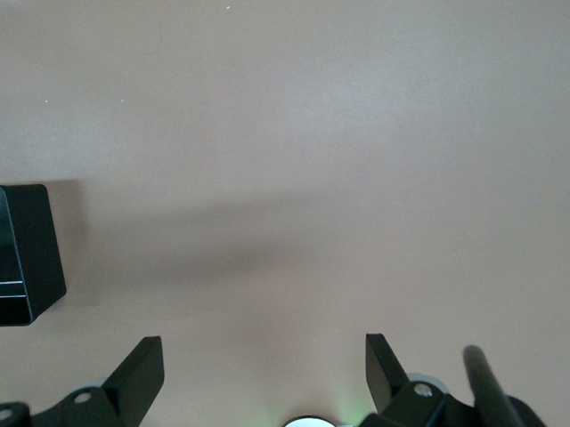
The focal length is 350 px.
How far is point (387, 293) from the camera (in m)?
0.642
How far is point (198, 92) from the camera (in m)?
0.589
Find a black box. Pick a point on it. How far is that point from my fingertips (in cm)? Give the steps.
Where the fingertips would meet: at (264, 340), depth ≈ 16.4 cm
Black box: at (32, 282), depth ≈ 57.7 cm
Forward = object depth − fingertip depth = 57.7 − 16.4 = 41.3 cm
Right of the fingertips ≈ -42.0 cm
Down from the fingertips ≈ 5.5 cm
Straight-line distance = √(forward² + right² + down²) = √(41.3² + (-42.0)² + 5.5²) = 59.2 cm
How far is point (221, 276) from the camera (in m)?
0.654
